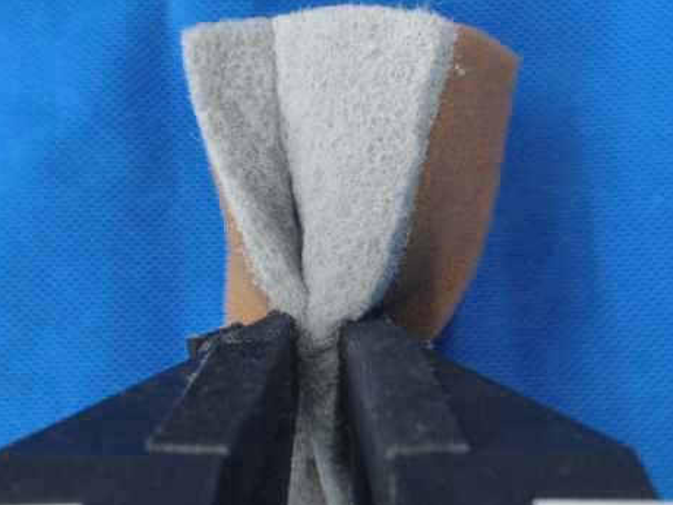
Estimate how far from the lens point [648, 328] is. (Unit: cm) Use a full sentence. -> The depth of point [648, 328] is 17.8 centimetres.
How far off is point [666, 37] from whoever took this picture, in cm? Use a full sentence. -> The camera sees point [666, 37] at a depth of 18.6 centimetres.
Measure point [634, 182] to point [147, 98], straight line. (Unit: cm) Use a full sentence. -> The straight-line distance between point [634, 182] and point [147, 98] is 9.8 centimetres.
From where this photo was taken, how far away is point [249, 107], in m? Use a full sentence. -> Looking through the camera, point [249, 107] is about 0.161 metres away.
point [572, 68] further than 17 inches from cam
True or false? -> false
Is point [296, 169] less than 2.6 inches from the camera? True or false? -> false
